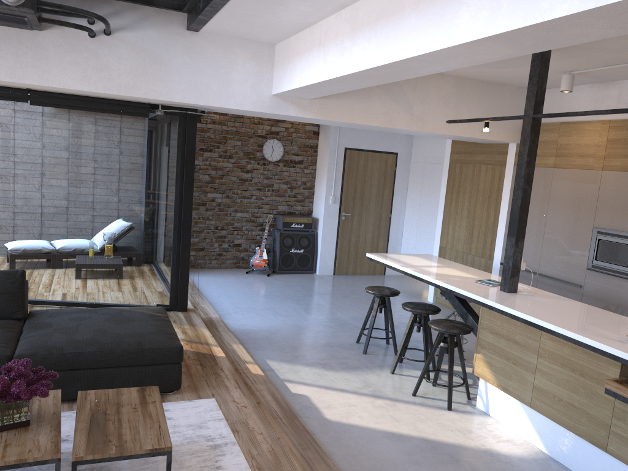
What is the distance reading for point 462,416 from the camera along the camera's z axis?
164 inches

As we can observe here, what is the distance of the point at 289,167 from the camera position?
29.6 feet

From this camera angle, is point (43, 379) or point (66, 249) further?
point (66, 249)

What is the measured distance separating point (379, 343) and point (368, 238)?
3.70 m

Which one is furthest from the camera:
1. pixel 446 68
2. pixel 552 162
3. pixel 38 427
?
pixel 552 162

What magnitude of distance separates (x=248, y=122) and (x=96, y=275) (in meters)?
4.05

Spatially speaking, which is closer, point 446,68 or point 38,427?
point 38,427

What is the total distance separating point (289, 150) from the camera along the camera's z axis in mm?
8984

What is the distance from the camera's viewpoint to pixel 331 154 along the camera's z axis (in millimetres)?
8785

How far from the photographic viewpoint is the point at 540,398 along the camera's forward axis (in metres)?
3.66

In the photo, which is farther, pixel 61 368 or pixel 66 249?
pixel 66 249

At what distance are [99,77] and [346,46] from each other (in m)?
2.17

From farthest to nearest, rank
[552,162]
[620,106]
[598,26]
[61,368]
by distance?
1. [552,162]
2. [620,106]
3. [61,368]
4. [598,26]

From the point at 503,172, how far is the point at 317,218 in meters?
3.45

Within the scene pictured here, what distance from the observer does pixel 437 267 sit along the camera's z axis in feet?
17.8

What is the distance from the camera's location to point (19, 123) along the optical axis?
5.21 metres

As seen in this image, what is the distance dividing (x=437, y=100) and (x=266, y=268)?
4.02 m

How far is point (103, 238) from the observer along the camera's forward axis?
17.9 feet

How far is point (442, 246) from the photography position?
24.9ft

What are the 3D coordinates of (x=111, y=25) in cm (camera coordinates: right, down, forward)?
(-166, -179, 447)

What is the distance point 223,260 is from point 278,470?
6.20 metres

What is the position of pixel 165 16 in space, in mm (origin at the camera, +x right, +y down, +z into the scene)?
(-1260, -1929, 4608)

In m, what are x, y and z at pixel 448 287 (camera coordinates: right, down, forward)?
(1.13, 0.37, 4.60)
